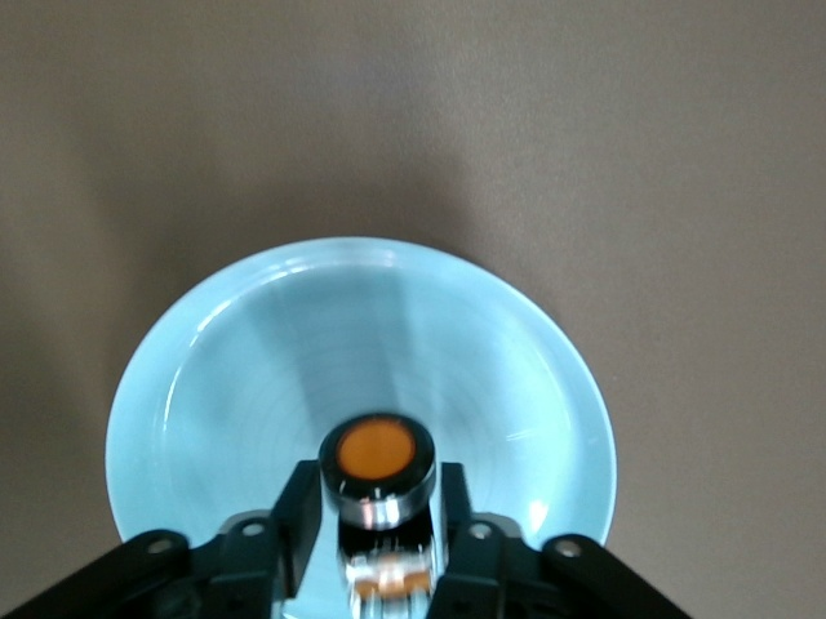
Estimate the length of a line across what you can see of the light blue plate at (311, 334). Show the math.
Real span ≈ 16.8 cm
Edge pixels: (118, 391), (598, 393)
Span in pixels = √((598 - 118)² + (393 - 391)²) = 480 px
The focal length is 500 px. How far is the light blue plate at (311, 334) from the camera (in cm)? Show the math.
Distance from the camera = focal length · real span / span in pixels = 500 · 16.8 / 480 = 17.5 cm
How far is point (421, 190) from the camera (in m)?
0.171
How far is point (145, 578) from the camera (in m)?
0.100
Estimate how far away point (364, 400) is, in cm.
18.6
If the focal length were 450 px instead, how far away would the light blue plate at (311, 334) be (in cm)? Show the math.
Distance from the camera = focal length · real span / span in pixels = 450 · 16.8 / 480 = 15.8 cm
